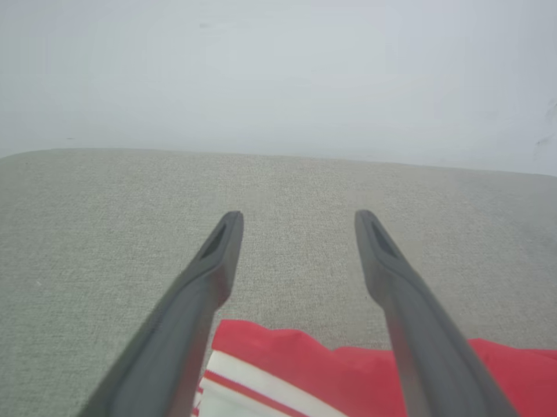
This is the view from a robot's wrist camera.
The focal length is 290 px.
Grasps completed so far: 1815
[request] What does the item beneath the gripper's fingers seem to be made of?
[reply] Soft fabric
[request] How far into the scene is the red cloth near (299, 358), counting from the camera?
[reply] Roughly 0.168 m.
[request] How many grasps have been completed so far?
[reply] 1815 grasps
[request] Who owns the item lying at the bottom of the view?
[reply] The photo can't show who owns it.
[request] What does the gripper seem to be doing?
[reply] It seems to be getting ready to pick up or handle a piece of cloth.
